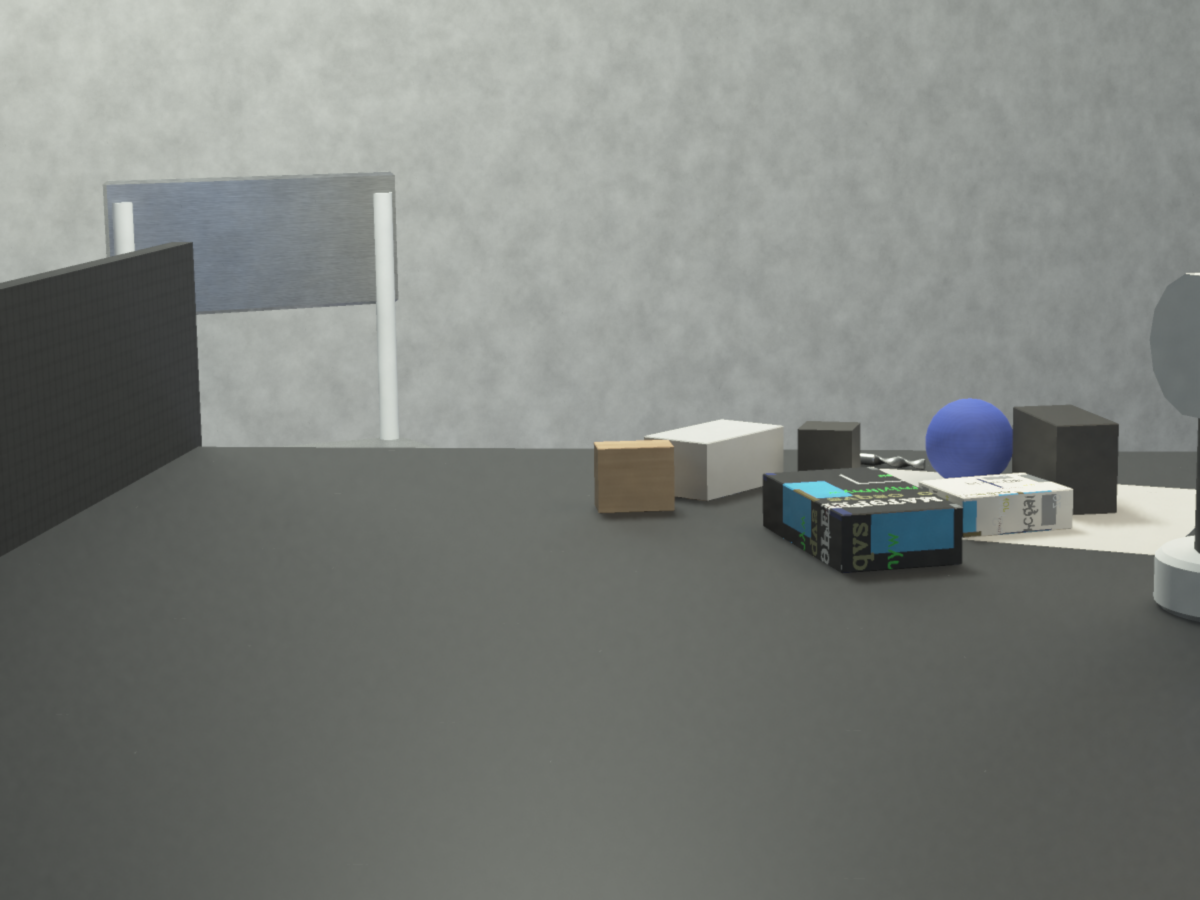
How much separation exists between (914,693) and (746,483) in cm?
58.8

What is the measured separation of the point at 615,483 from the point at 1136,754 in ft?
2.177

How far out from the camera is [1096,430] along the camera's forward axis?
161.2cm

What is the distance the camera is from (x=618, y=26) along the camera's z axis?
4.261m

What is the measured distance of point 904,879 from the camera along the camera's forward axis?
89.0cm

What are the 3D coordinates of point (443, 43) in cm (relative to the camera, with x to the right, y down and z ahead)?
(-29.5, -76.6, 410.5)

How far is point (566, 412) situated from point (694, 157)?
1.888 feet

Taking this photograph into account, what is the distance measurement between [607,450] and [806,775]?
0.648 m

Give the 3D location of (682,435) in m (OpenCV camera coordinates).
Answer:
(0.065, -0.012, 1.728)

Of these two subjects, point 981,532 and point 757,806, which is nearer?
point 757,806

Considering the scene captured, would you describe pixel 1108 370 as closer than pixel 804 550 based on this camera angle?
No

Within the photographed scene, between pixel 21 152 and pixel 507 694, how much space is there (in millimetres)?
2863

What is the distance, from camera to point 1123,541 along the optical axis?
152.7 cm

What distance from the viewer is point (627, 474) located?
1653 mm

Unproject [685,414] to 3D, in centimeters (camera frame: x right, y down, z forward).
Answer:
(17.5, -7.3, 445.2)

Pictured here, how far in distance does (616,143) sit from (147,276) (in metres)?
2.524

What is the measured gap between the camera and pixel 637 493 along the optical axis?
5.435ft

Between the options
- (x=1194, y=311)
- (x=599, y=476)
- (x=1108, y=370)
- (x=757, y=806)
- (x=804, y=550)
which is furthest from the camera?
(x=1108, y=370)

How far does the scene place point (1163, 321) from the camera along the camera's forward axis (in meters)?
1.318

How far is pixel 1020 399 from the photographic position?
15.831 feet

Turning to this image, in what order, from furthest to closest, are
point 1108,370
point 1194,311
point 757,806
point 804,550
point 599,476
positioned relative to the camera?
1. point 1108,370
2. point 599,476
3. point 804,550
4. point 1194,311
5. point 757,806

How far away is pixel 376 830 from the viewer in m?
0.958
